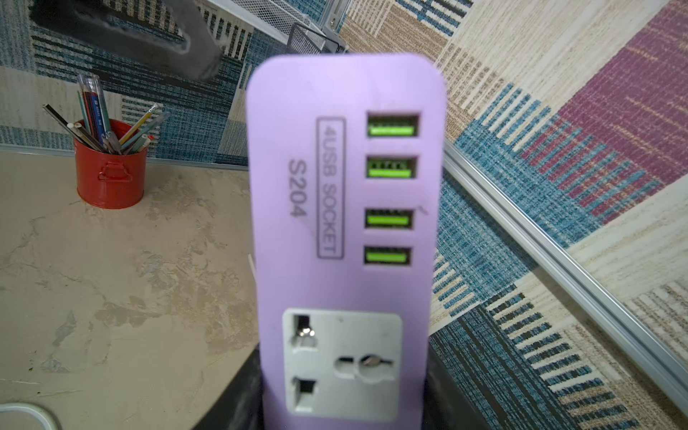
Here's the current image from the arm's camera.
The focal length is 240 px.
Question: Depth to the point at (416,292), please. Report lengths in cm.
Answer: 6.2 centimetres

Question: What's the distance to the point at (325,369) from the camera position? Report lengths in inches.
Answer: 2.6 inches

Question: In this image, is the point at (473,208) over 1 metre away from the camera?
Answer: No

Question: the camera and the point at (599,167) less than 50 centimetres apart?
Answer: Yes

